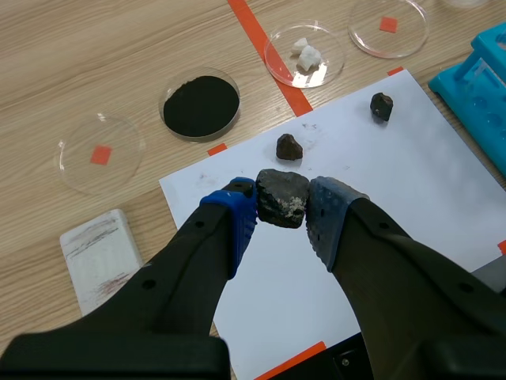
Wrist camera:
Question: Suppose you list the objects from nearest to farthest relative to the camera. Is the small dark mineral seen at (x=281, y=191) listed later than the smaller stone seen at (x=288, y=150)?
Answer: No

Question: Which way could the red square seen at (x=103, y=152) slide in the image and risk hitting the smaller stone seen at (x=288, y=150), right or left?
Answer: Right

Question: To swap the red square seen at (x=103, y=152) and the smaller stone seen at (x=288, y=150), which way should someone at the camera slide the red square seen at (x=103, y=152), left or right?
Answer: Right

